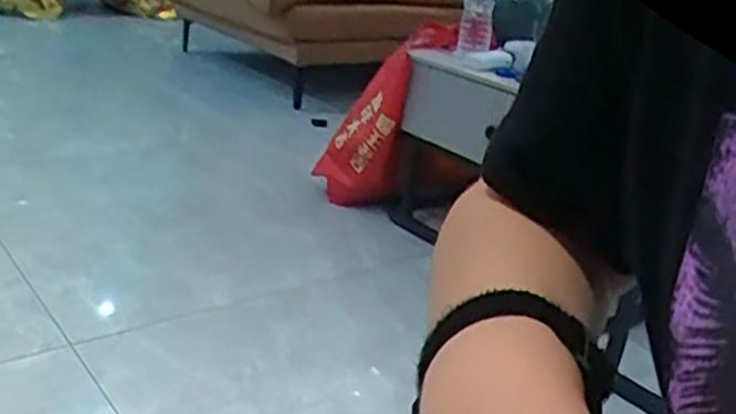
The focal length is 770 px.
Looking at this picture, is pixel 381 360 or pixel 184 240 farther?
pixel 184 240

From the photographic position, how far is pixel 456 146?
1386 millimetres

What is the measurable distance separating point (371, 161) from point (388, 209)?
10.6 centimetres

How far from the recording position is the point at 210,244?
1.473m

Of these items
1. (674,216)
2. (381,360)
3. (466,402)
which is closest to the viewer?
(466,402)

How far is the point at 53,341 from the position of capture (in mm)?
1108

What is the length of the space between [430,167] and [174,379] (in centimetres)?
78.4

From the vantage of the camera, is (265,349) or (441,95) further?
(441,95)

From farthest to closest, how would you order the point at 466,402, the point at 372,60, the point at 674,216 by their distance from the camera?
the point at 372,60 > the point at 674,216 > the point at 466,402

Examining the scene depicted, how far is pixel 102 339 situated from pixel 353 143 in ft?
2.171

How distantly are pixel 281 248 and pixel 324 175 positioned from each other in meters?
0.260

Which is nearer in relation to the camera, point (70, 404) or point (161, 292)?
point (70, 404)

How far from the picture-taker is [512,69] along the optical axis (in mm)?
1417

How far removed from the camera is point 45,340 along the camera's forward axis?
1114mm

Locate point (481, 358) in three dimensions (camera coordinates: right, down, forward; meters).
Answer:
(0.040, 0.053, 0.268)

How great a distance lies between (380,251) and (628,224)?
1.167 meters

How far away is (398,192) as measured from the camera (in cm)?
158.1

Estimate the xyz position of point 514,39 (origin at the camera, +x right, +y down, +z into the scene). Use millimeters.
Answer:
(280, -320, 1470)

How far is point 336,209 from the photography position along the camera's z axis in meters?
1.672

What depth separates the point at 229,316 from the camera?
4.041 ft

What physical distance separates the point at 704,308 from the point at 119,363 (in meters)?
0.984

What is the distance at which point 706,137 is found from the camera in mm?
355

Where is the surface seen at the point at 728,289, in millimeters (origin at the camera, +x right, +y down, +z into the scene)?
(94, 22, 201)
